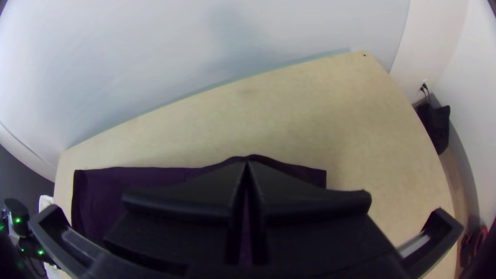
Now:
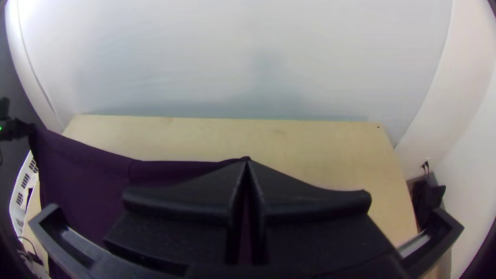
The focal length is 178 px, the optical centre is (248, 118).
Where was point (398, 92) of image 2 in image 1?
[376, 13]
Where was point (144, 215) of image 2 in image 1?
on the gripper
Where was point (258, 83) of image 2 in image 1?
[209, 46]
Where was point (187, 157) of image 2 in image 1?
[159, 155]
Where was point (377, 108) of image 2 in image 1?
[358, 35]
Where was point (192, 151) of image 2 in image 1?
[163, 146]
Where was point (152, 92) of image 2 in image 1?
[110, 99]
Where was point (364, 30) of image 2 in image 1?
out of view
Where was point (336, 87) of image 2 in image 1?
[301, 22]
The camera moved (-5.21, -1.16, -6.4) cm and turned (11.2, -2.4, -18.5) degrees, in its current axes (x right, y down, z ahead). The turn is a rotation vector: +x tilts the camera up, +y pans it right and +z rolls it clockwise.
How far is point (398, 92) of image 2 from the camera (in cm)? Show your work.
In image 1: (376, 13)
Lens distortion: too large to triangulate
Estimated depth ≈ 41.6 cm
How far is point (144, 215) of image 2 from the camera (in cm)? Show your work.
In image 1: it moves with the camera, so can't triangulate
Estimated depth ≈ 3.7 cm
